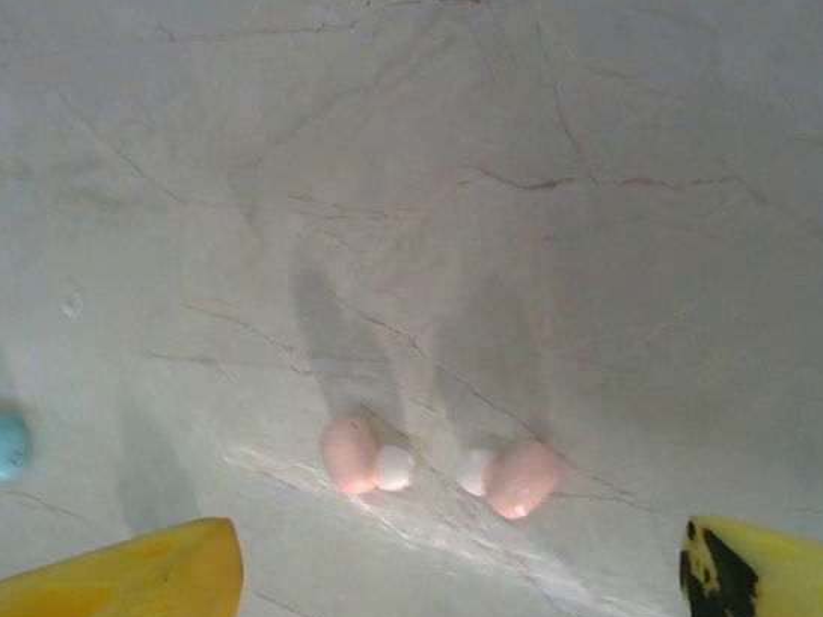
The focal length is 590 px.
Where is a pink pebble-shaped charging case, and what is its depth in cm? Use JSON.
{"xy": [519, 480], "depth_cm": 15.1}
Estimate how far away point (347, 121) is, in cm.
17.0
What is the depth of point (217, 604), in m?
0.086
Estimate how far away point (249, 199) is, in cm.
17.8
